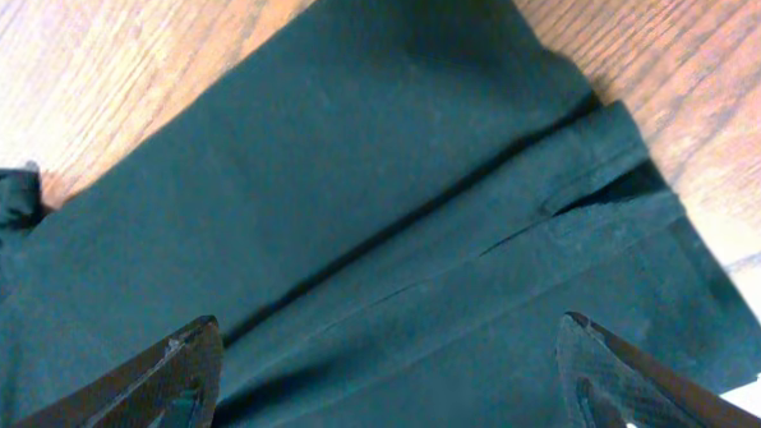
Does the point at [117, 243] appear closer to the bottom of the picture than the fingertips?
no
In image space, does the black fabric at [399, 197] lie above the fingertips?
yes
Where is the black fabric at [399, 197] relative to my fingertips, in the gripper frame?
right: 0.6 cm, down: 2.4 cm, forward: 13.4 cm
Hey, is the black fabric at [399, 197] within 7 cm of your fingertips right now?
no
